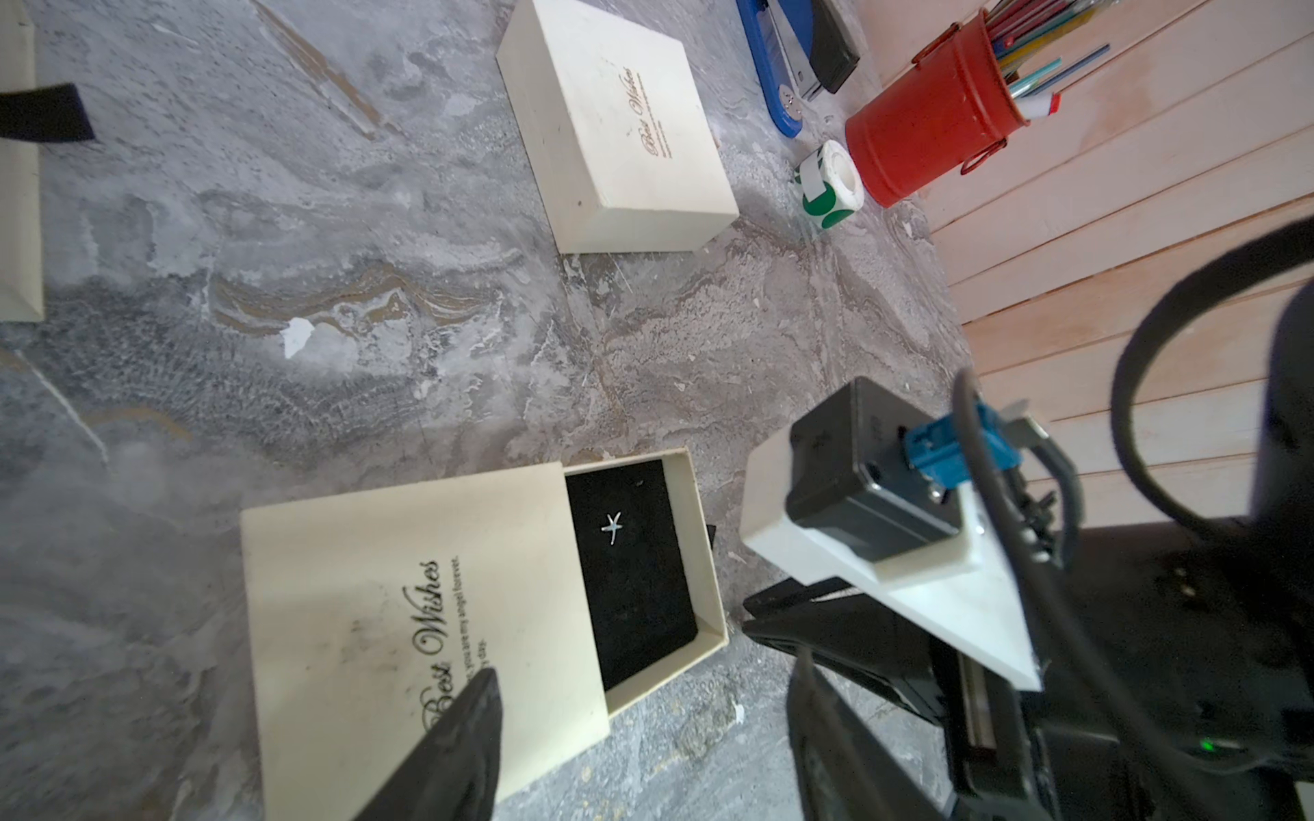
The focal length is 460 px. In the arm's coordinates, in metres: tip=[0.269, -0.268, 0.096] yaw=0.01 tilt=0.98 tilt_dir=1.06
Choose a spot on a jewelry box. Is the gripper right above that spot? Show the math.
Jewelry box: pixel (399, 627)
Spot straight below the gripper: (551, 657)
Gap right in the image ~ -0.040 m
Gap up in the image ~ 0.009 m
Image right, in the arm's axes = (cos(yaw), sin(yaw)) = (cos(0.01), sin(0.01)) = (1.000, 0.010)
Image up, in the arm's axes = (-sin(yaw), cos(yaw)) = (-0.010, 1.000)
Move = gap right * image right + gap up * image up = -0.040 * (1.000, 0.010) + 0.009 * (-0.010, 1.000) = (-0.040, 0.009) m
Target = tip + move = (0.269, -0.268) + (-0.040, 0.009) = (0.229, -0.259) m
Distance to move = sqrt((-0.040)**2 + 0.009**2) = 0.041 m
Lined up (within 0.02 m)? 0.041 >= 0.02, so no
